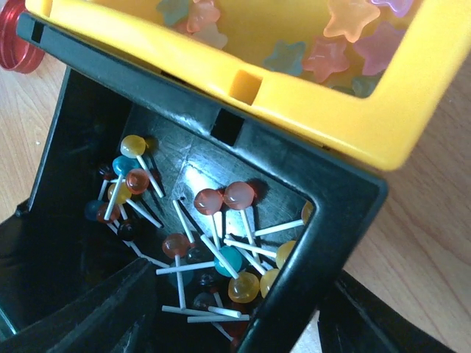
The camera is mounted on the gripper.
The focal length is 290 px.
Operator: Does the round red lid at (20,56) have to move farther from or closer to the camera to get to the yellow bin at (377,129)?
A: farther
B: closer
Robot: B
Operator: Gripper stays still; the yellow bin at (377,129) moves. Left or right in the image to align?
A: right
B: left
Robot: B
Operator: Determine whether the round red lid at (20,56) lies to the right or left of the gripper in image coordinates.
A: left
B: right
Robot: A
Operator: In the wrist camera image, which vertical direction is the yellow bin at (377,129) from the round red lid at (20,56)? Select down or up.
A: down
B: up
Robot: A
